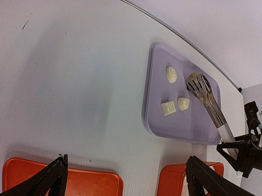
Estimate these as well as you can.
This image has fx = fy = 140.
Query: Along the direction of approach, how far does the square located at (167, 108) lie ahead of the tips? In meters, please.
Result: 0.173
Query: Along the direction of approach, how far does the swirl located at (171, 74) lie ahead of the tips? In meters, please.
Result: 0.236
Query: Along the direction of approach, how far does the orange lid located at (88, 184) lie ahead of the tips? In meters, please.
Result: 0.041
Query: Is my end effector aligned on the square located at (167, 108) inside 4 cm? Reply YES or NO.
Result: NO
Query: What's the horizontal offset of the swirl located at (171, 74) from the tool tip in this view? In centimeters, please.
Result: right by 10.2
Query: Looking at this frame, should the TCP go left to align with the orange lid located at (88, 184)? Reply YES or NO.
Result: YES
